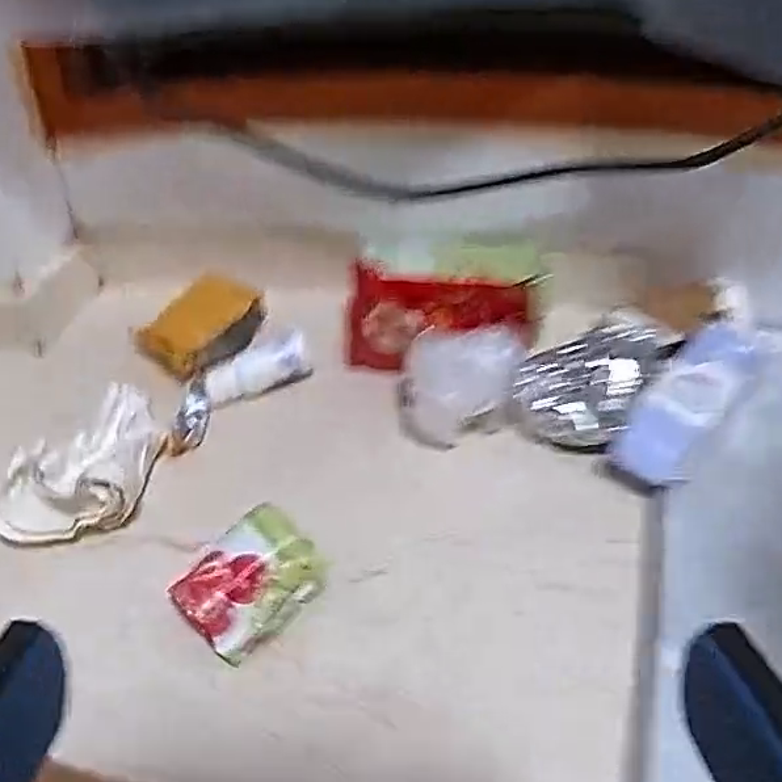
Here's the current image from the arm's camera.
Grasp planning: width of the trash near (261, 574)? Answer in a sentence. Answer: The width of the trash near (261, 574) is 2.3 inches.
